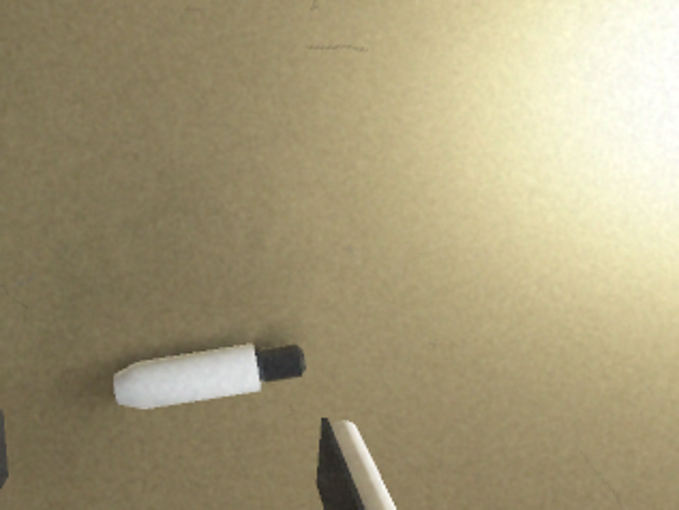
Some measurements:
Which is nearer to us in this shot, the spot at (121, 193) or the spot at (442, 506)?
the spot at (121, 193)
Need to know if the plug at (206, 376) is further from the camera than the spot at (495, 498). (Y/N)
N
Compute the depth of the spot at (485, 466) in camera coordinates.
20.4 centimetres
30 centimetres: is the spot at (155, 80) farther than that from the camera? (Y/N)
N
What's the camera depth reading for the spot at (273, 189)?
16.9 centimetres
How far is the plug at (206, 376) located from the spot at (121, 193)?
5.7 centimetres
